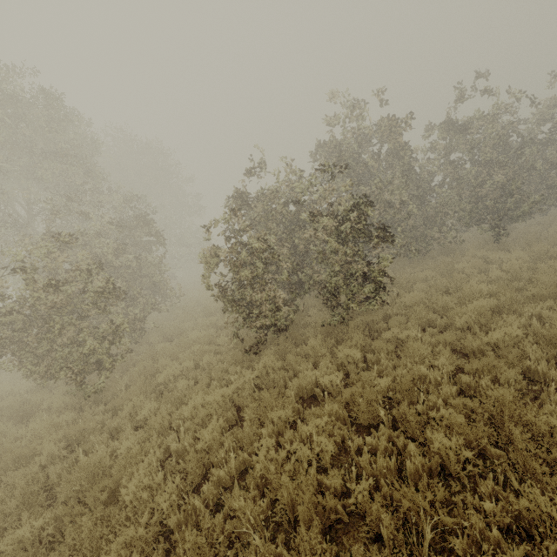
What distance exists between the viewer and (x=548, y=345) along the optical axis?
16.3 ft

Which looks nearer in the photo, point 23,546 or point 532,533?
point 532,533

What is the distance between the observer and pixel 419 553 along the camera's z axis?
280 cm

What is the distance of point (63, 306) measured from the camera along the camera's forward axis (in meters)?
6.95

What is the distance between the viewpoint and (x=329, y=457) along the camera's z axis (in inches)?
159

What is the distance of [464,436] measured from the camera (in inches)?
144

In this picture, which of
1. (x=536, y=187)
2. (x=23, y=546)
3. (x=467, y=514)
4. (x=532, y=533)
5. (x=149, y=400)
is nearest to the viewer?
(x=532, y=533)

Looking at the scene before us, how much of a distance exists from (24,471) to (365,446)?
5.89 metres

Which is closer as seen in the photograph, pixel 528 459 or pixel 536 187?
pixel 528 459

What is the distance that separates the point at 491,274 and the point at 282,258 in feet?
21.6

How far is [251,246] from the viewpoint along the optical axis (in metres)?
7.13

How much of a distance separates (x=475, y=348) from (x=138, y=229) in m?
13.5

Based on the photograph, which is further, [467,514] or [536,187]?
[536,187]

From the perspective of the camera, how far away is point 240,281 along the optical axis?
7250 millimetres

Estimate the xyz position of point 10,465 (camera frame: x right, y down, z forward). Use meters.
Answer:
(-5.00, 3.49, 5.20)

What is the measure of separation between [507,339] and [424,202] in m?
8.91

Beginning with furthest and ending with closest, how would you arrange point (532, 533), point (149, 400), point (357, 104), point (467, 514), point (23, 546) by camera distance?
point (357, 104) → point (149, 400) → point (23, 546) → point (467, 514) → point (532, 533)

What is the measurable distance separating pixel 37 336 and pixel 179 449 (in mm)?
5718

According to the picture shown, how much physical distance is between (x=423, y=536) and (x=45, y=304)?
783cm

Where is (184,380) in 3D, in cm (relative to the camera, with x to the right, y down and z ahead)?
(-240, 262, 715)

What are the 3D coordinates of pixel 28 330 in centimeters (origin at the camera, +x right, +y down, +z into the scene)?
(-710, 147, 790)

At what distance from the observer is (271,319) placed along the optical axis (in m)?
7.15

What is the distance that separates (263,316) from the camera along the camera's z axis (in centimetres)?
735
